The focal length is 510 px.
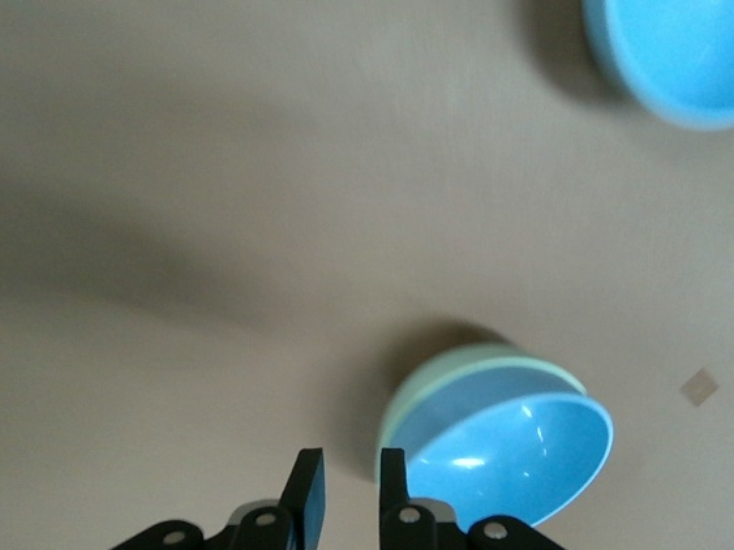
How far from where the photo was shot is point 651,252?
1.043ft

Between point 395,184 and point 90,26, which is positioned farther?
point 395,184

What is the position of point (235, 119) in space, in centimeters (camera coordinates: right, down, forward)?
(-6.4, -7.6, 25.1)

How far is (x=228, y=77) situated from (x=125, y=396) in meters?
0.189

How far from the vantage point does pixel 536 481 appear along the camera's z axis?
0.324 m

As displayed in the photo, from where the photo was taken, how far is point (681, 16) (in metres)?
0.255

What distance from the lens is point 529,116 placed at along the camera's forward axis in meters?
0.273

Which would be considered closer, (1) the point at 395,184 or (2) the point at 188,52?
(2) the point at 188,52

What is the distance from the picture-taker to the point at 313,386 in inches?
12.40

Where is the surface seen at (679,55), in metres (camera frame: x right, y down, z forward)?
(0.163, -0.114, 0.258)

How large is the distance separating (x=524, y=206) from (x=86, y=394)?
275 millimetres

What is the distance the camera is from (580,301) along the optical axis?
1.060ft

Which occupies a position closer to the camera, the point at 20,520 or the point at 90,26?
the point at 90,26

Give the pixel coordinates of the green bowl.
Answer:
(445, 383)

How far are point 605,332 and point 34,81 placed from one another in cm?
35.1

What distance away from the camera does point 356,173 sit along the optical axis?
0.270m

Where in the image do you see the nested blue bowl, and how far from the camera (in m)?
[518,451], 0.329 m

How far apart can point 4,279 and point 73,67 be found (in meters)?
0.113

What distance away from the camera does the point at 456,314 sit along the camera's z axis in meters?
0.312
